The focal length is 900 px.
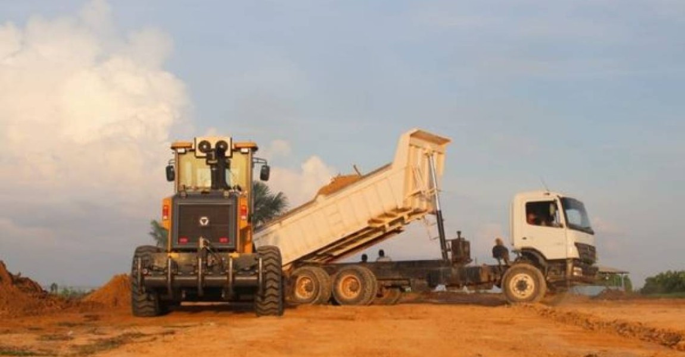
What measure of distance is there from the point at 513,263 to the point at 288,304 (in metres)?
6.08

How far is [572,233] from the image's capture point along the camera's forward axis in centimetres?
2347

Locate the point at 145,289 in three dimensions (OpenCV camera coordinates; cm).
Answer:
(-391, 221, 1780)

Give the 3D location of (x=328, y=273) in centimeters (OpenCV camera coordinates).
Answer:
(-38, 260, 2430)

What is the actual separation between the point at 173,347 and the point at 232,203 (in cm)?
674

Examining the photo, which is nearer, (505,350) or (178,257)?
(505,350)

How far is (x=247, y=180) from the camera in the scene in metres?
19.3

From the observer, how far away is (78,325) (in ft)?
54.4

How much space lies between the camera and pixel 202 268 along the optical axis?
17297 mm

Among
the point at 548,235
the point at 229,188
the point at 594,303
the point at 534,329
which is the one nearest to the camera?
the point at 534,329

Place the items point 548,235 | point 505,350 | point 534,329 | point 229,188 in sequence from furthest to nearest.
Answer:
1. point 548,235
2. point 229,188
3. point 534,329
4. point 505,350

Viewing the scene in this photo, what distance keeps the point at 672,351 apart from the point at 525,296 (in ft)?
38.0

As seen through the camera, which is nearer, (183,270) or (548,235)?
(183,270)

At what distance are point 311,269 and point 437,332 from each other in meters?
9.56

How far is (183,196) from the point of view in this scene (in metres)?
18.2

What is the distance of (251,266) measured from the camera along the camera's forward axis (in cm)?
1761

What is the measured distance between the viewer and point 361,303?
2375 centimetres

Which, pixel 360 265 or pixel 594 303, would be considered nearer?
pixel 360 265

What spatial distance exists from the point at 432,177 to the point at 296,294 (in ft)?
15.7

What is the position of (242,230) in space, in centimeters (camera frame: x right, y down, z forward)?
(-205, 107, 1839)

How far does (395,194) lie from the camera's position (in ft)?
75.5

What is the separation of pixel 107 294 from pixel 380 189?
9739mm

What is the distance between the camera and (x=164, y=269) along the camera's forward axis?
17.5 m
